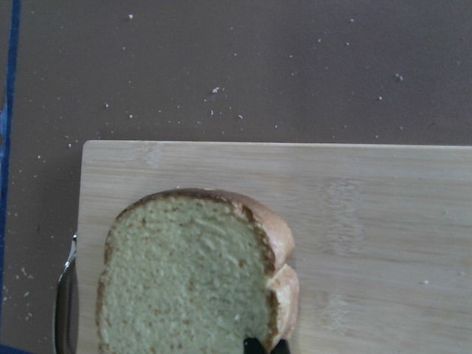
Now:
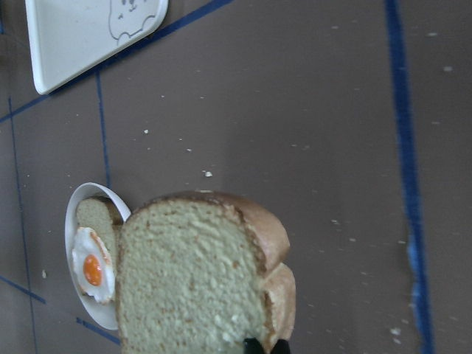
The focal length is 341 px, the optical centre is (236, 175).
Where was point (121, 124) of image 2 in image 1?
out of view
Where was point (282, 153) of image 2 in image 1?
out of view
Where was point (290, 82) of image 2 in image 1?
out of view
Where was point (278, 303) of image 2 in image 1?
moved
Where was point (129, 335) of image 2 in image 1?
moved
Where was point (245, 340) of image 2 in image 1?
moved
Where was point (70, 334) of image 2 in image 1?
out of view
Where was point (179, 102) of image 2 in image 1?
out of view
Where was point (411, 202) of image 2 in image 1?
[11, 78]
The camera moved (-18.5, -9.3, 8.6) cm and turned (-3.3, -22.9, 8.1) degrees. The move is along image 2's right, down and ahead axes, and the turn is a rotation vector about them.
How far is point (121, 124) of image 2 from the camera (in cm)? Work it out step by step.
Same point in image 1: out of view, so can't triangulate
Depth by eye ≈ 45.2 cm
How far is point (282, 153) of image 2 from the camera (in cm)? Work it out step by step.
Same point in image 1: out of view, so can't triangulate
Depth by eye ≈ 28.8 cm
